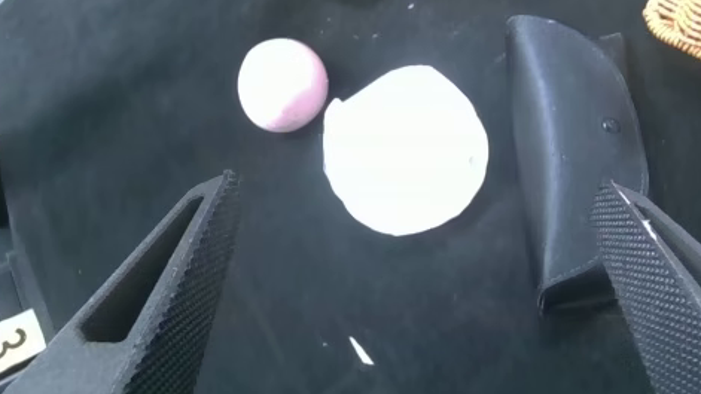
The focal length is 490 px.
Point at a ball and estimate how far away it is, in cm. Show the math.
Pixel: (282, 78)
Endpoints: (282, 39), (282, 131)
Span in the image = 131 − 39 = 92 px
True span ≈ 6.7 cm
Distance from the camera = focal length × true span ÷ span in the image = 490 × 6.7 ÷ 92 = 35.7 cm
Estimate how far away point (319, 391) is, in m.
0.289
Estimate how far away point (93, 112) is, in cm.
47.4
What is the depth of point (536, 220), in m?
0.253
